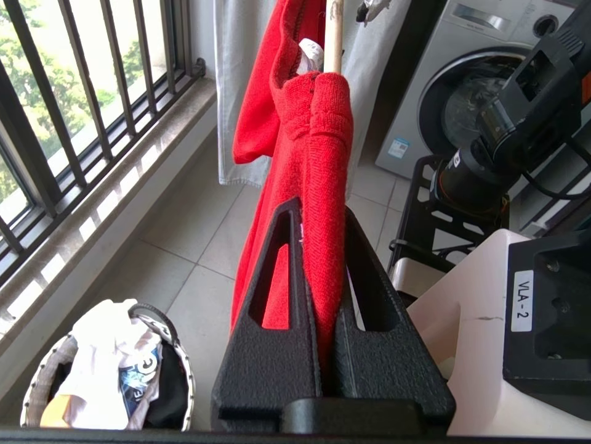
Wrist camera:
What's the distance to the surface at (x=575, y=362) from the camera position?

19.7 cm

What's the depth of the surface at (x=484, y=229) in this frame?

61.8 cm

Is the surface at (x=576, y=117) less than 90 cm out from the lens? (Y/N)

Y

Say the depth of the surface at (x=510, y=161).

52.1 cm

